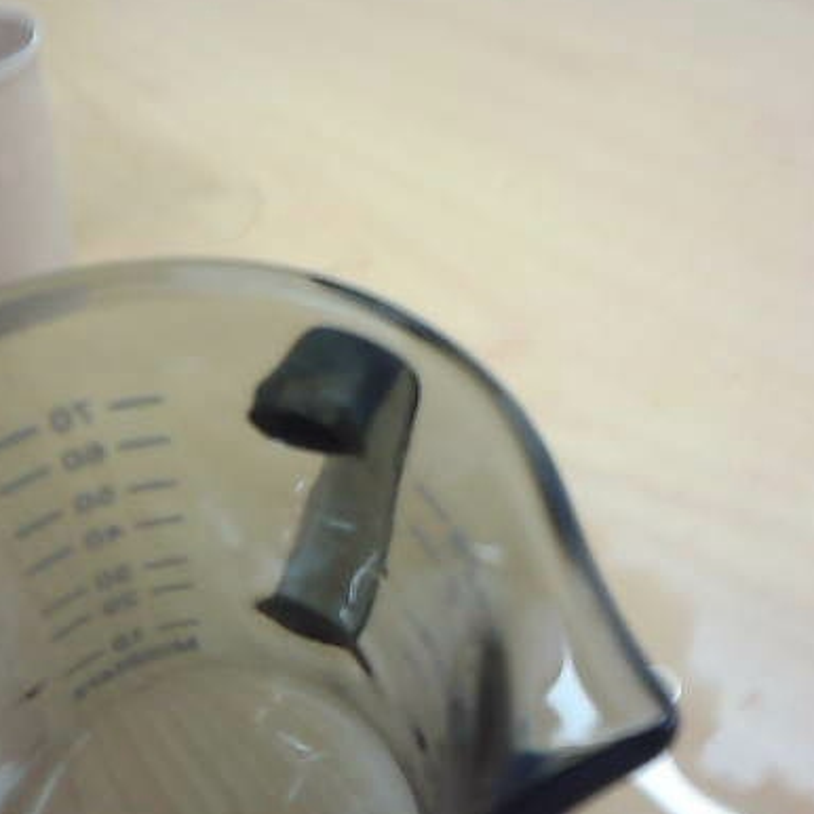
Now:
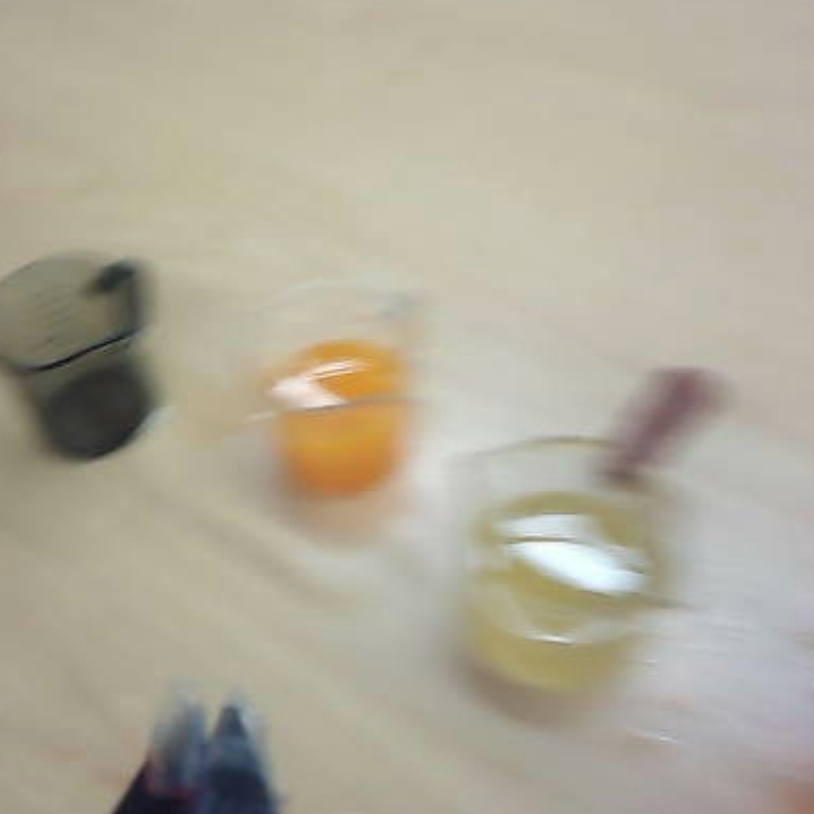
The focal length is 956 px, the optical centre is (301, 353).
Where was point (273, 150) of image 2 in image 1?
[812, 352]
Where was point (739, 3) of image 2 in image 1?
out of view
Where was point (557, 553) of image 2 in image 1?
out of view
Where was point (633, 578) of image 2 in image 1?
out of view
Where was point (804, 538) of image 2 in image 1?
out of view
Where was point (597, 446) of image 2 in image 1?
out of view
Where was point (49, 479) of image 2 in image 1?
out of view
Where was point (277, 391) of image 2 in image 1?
out of view
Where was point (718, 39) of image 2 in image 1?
out of view
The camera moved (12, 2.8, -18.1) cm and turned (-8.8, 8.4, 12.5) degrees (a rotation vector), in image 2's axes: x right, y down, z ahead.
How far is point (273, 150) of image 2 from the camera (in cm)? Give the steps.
In image 1: (812, 352)
Lens distortion: small
Corrected for the turn = (812, 352) rotated by (8.8, -8.4, -12.5) degrees = (626, 118)
Disparity in x = 626 - 273 = 353 px
Pixels from centre = 626 - 301 = 325 px
Depth = (focal length * move right - pixels from centre * move ahead) / disparity = (956 * 12 - 325 * (-18.1)) / 353 = (11472 - (-5882.5)) / 353 = 17354.5 / 353 = 49.2 cm
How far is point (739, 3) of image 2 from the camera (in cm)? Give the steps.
In image 1: out of view, so can't triangulate
Depth by eye ≈ 51.6 cm
